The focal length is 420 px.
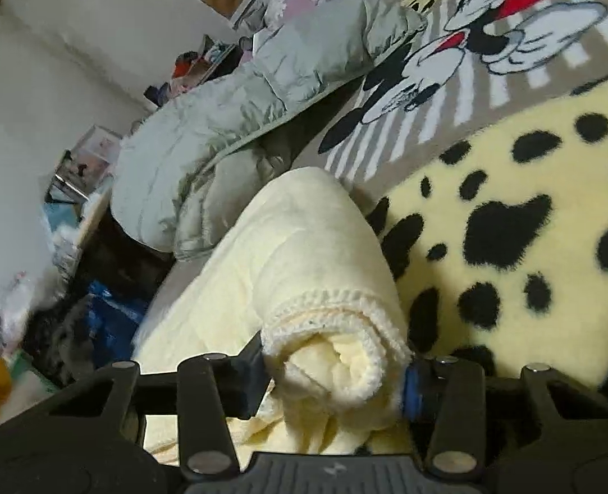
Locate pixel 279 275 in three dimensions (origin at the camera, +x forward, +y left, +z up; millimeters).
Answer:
(143, 8, -10)

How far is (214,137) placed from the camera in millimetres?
430

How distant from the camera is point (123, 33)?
5.087 feet

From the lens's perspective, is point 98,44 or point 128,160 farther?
point 98,44

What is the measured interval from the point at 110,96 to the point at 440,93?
76.74 inches

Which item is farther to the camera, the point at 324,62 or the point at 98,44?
the point at 98,44

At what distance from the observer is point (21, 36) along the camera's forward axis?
155.2 centimetres

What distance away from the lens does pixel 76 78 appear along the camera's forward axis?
169.4cm

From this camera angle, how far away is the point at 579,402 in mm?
68

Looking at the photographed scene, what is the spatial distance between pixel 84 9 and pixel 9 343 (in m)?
1.44

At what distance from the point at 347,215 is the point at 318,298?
0.06m

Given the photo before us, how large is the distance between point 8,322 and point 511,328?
4.372 ft

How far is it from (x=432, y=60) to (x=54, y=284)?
49.50 inches

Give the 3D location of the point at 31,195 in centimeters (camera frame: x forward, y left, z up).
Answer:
(141.6, 109.8, 20.3)

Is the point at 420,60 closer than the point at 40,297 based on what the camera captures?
Yes

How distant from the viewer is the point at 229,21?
140.0cm

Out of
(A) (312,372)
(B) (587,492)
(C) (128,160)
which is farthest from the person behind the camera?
(C) (128,160)

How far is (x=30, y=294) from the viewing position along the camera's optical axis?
1071 mm

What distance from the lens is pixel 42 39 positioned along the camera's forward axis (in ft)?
5.35

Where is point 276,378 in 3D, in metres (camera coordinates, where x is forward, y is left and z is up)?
(0.119, 0.008, -0.039)

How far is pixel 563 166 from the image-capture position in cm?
13.3

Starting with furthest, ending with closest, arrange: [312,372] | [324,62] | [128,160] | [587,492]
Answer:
[128,160] → [324,62] → [312,372] → [587,492]

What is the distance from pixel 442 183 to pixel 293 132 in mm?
293
